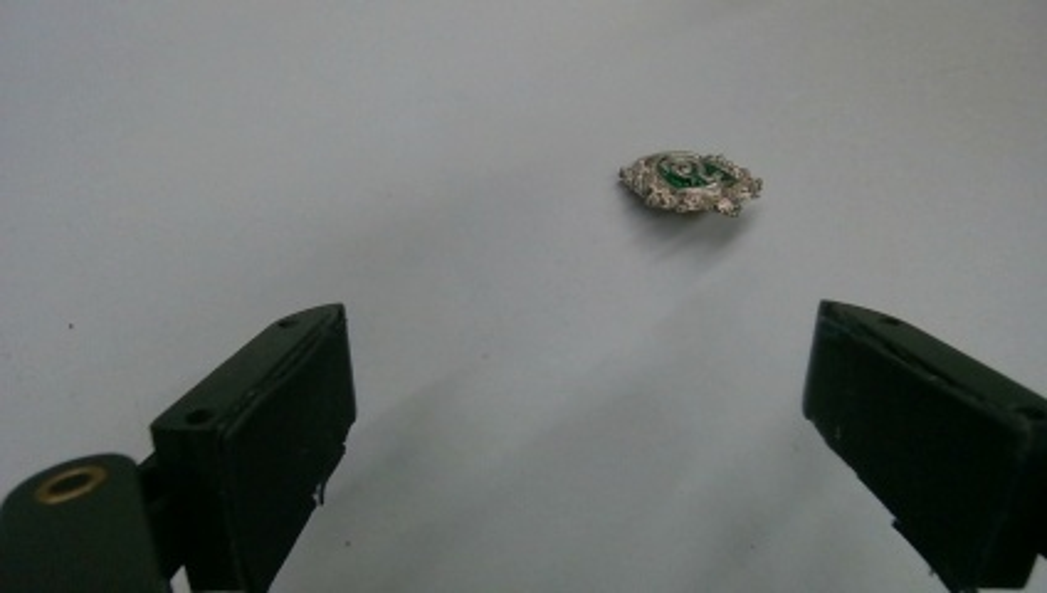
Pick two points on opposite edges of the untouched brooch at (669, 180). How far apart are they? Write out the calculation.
True size ≈ 3.7 cm
Edges: (620, 176), (758, 188)
Size in pixels = √((758 − 620)² + (188 − 176)²) = 139 px
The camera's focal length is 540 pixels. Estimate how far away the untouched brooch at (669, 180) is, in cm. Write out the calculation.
Distance = focal length × true size / size in pixels = 540 × 3.7 / 139 = 14.4 cm
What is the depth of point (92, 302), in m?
0.131
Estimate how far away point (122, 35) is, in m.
0.188
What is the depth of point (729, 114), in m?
0.177
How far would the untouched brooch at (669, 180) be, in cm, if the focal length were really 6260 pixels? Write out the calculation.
Distance = focal length × true size / size in pixels = 6260 × 3.7 / 139 = 166.6 cm
